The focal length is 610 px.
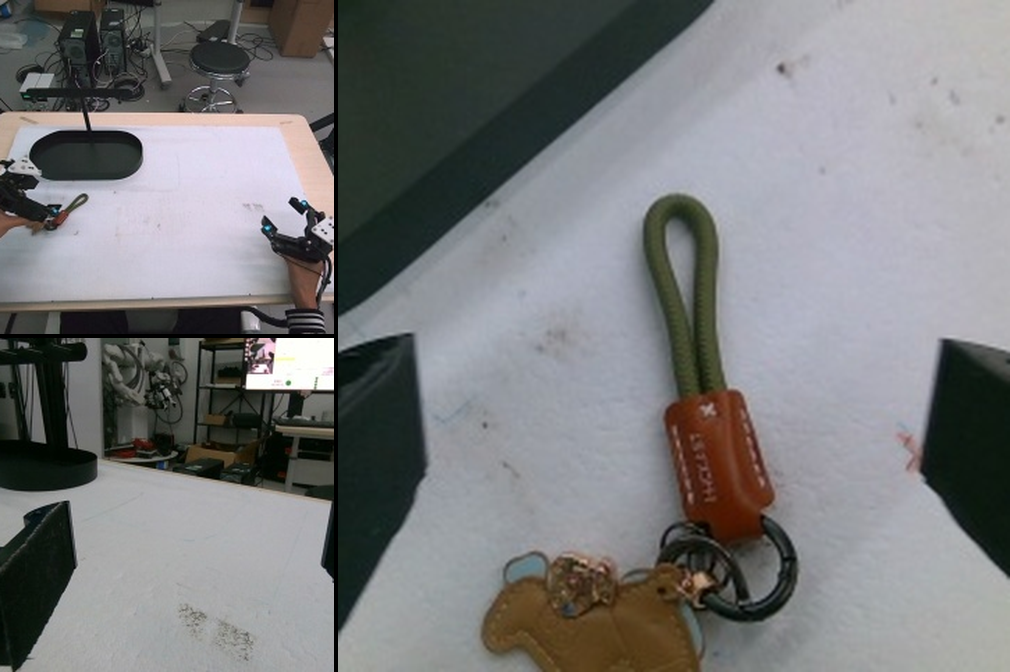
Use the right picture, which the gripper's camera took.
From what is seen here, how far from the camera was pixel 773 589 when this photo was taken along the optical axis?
159 millimetres

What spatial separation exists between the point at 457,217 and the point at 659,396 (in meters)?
0.090

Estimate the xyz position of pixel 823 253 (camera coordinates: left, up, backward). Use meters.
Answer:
(-0.047, 0.026, -0.200)

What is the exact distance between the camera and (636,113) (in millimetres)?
217

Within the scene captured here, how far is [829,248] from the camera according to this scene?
20.1 centimetres

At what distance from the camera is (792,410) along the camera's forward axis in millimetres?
183

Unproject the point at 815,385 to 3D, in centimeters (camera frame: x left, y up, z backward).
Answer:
(-4.1, -1.5, -18.6)

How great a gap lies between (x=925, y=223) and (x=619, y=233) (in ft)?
0.323

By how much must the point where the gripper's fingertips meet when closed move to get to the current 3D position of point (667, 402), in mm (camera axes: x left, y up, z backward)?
(0, -12, -69)

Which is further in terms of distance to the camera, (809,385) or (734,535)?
(809,385)

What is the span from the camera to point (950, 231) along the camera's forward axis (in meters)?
0.203

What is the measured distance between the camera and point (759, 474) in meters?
0.165

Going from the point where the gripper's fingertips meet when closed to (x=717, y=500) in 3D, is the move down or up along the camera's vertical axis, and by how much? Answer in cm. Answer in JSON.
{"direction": "down", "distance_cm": 3.5}

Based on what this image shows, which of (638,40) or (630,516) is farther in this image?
(638,40)

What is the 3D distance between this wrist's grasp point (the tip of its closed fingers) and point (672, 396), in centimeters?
7.0

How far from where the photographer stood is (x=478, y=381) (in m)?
0.182

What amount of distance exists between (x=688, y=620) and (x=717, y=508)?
2.9 cm

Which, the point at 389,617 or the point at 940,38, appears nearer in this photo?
the point at 389,617

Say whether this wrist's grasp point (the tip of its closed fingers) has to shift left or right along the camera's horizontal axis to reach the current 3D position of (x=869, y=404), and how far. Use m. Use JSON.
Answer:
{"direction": "right", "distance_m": 0.058}

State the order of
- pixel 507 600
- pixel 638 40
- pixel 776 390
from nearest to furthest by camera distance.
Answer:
pixel 507 600 → pixel 776 390 → pixel 638 40

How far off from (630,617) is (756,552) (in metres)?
0.038

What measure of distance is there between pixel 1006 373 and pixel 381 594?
0.161 metres

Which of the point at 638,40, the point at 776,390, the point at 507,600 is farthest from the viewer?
the point at 638,40

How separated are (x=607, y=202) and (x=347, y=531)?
0.152m

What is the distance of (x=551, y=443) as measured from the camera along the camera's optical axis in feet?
0.581

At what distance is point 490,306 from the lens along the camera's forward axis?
0.191 metres

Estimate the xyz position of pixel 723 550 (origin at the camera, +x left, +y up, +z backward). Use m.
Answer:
(-0.012, -0.055, -0.158)
